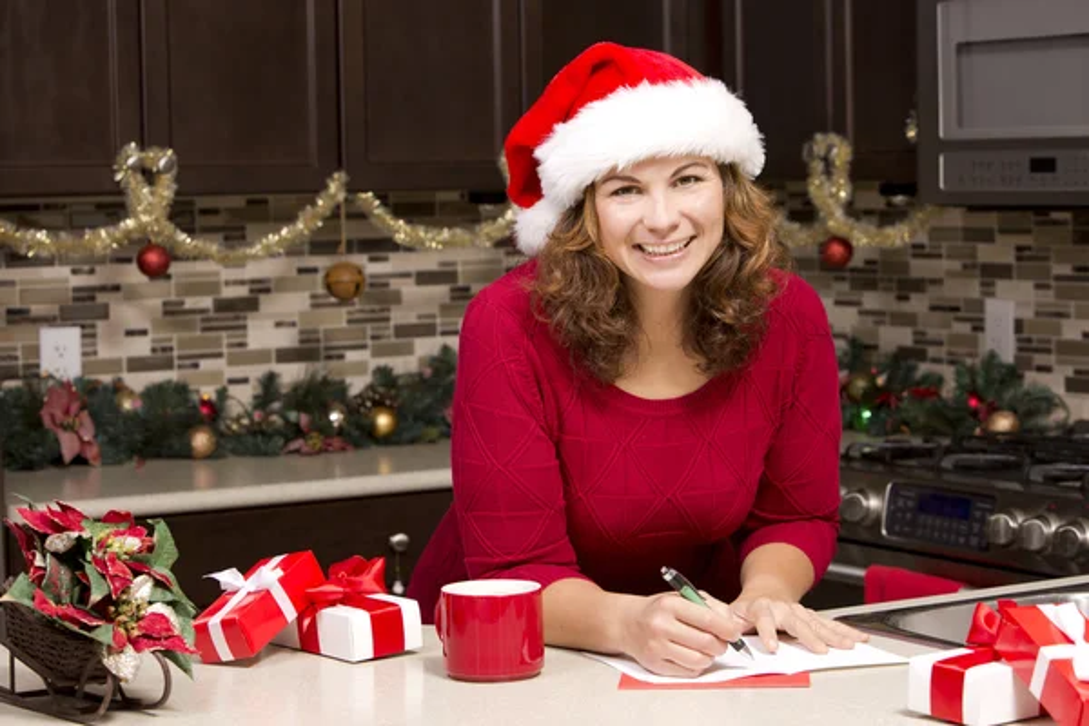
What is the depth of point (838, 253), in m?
6.033
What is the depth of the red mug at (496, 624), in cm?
270.3
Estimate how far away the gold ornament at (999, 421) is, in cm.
561.5
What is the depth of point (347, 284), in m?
5.813
